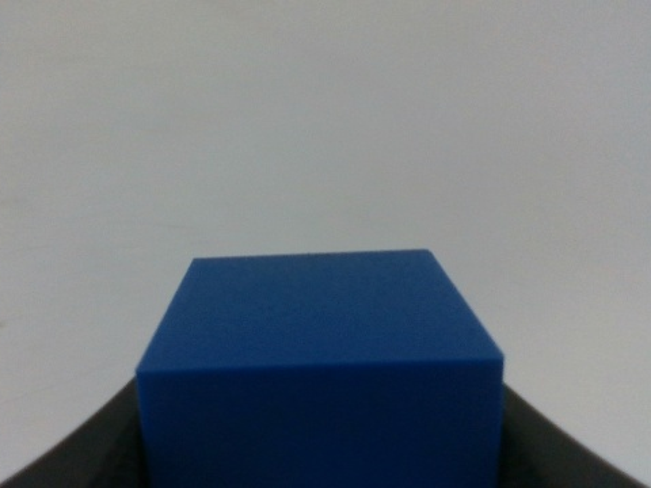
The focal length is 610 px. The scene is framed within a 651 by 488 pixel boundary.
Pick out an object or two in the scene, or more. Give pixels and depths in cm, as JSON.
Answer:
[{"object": "blue cube", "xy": [318, 366], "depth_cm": 9.1}]

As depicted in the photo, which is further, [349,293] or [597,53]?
[597,53]

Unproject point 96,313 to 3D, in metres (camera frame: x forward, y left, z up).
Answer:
(0.280, 0.106, -0.033)

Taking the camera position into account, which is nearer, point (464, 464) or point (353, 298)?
point (464, 464)

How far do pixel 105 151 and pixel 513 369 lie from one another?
0.22m

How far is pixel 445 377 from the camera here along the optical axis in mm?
96

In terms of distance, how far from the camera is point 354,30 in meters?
0.29

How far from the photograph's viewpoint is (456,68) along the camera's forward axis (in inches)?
11.56

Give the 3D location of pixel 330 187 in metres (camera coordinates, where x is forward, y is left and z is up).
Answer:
(0.292, -0.002, 0.027)

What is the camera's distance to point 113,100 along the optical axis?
0.28m

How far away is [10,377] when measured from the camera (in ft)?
0.92

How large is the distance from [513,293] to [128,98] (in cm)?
20.2

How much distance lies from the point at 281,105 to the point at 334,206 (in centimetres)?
5.4

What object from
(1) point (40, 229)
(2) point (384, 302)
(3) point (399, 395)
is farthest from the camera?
(1) point (40, 229)

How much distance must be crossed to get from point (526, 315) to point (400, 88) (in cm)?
12.2

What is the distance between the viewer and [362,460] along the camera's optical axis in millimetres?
94

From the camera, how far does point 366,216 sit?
0.29 meters

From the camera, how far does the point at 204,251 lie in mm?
283
